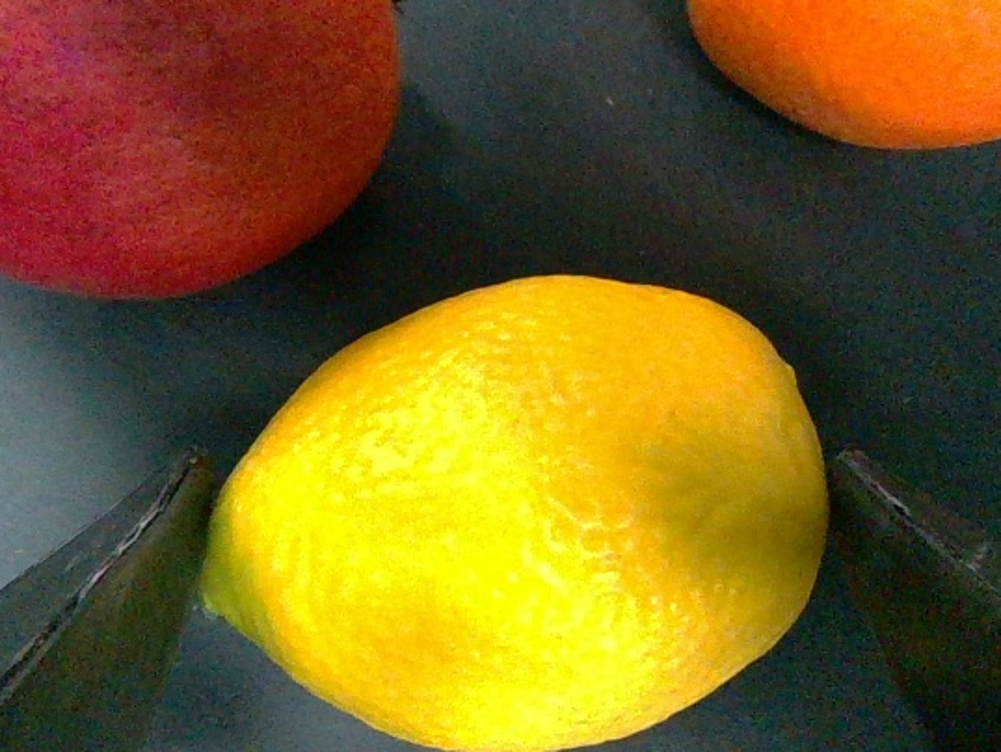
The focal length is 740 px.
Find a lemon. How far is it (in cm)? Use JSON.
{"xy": [520, 510], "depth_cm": 7.9}
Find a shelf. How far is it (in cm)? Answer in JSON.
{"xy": [603, 175], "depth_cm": 15.0}
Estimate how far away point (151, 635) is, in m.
0.083
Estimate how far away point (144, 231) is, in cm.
8.8
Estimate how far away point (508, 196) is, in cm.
14.6
